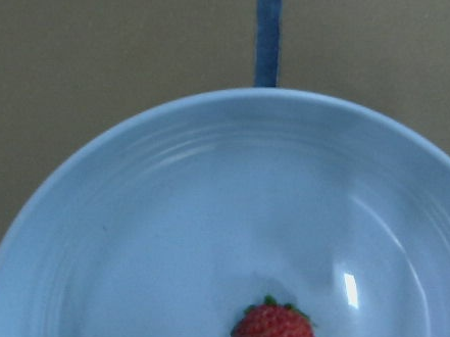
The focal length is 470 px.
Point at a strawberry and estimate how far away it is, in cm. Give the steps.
Position in the image: (270, 326)
Endpoints: (238, 323), (310, 323)
Apparent size = 310 - 238 = 72 px
True size ≈ 3.0 cm
Depth = focal length * true size / apparent size = 470 * 3.0 / 72 = 19.6 cm
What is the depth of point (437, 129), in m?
0.197
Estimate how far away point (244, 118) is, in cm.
18.6
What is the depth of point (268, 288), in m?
0.196
